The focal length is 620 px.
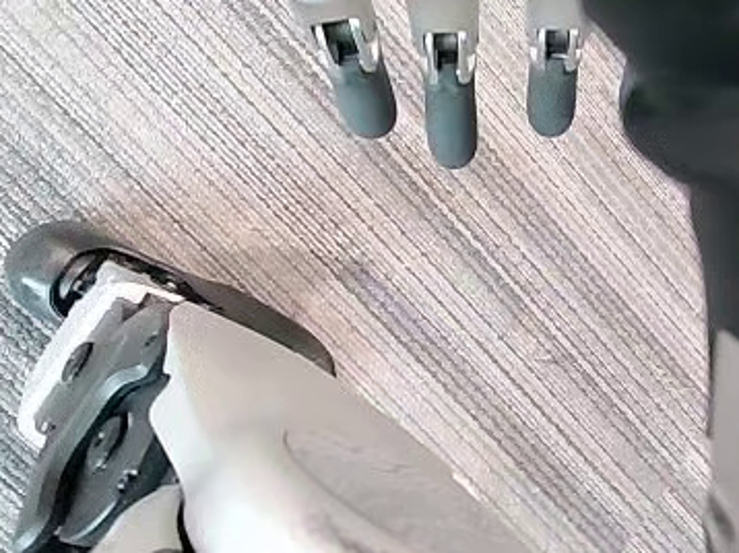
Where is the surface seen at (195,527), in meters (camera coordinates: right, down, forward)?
(-0.026, 0.038, 0.103)

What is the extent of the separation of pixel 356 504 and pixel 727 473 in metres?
0.060

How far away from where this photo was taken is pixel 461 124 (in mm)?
169

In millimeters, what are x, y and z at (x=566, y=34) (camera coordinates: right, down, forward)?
(45, -55, 133)

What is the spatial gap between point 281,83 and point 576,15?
371 millimetres

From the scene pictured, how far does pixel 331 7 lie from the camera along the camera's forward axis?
0.146 metres

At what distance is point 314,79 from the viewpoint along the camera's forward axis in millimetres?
474

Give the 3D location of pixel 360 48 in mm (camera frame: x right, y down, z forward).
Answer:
(-2, -57, 155)

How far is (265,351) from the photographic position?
15.4 cm

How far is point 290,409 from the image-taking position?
0.409 feet

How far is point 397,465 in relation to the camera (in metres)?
0.120

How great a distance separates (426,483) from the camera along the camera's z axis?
118mm

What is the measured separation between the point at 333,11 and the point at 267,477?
0.104 metres

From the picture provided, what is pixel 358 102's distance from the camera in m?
0.169

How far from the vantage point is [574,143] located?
1.631ft
